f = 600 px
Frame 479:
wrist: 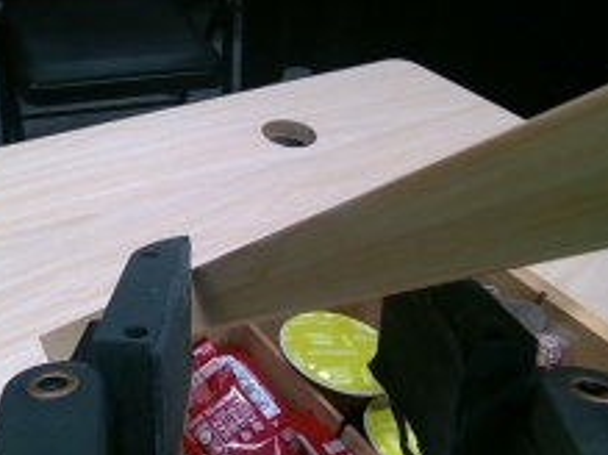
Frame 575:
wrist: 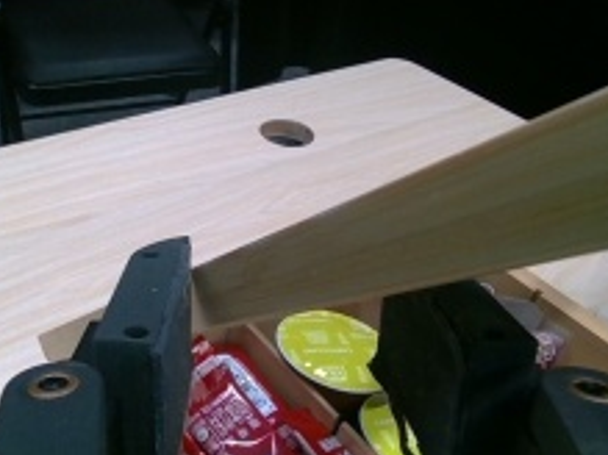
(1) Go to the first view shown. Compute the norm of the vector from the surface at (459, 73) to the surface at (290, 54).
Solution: Looks like 62.3 cm.
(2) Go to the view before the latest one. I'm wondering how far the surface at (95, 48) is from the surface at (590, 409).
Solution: It comes to 118.8 cm.
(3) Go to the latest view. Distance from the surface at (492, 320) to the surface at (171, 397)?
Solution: Estimated: 4.4 cm.
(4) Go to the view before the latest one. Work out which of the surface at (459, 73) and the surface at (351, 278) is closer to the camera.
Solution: The surface at (351, 278) is closest.
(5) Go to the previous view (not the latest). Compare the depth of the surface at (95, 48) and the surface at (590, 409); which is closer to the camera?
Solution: The nearer one is the surface at (590, 409).
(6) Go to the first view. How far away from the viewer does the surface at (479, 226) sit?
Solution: Close to 6.2 cm.
